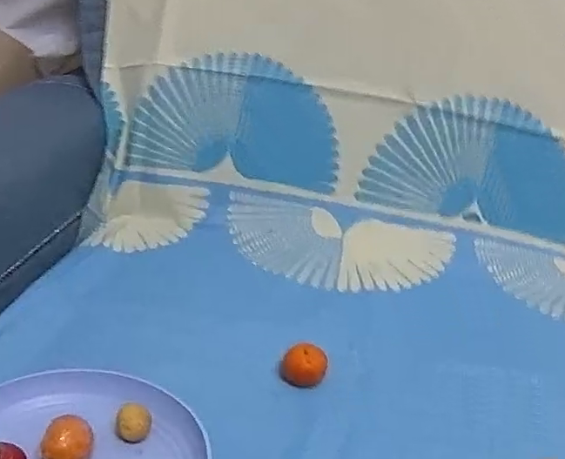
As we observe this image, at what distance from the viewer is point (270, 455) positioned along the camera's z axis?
45.9 cm

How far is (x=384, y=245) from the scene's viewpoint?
0.76 metres

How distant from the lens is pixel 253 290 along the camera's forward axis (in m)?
0.68

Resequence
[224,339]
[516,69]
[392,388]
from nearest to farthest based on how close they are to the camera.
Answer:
[392,388] → [224,339] → [516,69]

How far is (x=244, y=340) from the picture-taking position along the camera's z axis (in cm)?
59.8

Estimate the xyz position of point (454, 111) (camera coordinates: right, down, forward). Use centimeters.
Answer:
(20.7, -14.7, 76.8)

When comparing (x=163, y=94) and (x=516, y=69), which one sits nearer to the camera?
(x=516, y=69)

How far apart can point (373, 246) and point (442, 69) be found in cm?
23.4

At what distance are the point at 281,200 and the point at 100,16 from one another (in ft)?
1.16

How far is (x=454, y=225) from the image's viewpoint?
79.2 centimetres

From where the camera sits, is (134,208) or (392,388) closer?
(392,388)

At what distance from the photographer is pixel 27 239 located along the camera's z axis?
0.65 metres

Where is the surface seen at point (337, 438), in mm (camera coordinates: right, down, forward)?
(43, 158, 479)

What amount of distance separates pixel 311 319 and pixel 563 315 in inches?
10.94

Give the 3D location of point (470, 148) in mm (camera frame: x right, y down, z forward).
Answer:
(229, -103, 773)

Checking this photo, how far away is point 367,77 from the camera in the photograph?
779mm

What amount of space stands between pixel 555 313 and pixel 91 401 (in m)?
0.48

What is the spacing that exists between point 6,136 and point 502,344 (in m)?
0.57

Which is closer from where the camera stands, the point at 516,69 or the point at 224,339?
the point at 224,339

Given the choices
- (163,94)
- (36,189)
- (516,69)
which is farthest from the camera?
(163,94)

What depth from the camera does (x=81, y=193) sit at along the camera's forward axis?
765mm

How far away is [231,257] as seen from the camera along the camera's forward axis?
0.74 meters

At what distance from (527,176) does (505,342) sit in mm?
252
